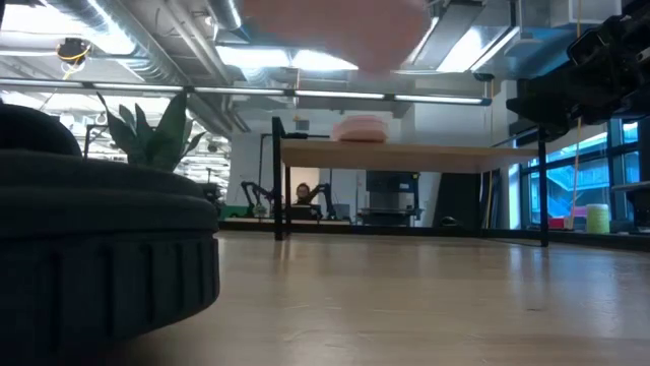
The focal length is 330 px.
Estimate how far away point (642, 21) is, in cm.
30.5
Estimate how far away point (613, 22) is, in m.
0.365
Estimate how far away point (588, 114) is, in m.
0.398
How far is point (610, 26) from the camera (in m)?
0.367
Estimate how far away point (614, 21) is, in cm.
36.4
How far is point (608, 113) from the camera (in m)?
0.369
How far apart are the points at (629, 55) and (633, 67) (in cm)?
5.5
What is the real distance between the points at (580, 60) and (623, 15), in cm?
6.0
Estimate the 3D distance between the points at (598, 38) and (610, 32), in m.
0.011
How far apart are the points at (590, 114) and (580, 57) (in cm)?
7.3
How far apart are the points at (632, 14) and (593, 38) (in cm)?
3.6
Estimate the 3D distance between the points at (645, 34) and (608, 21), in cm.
6.7
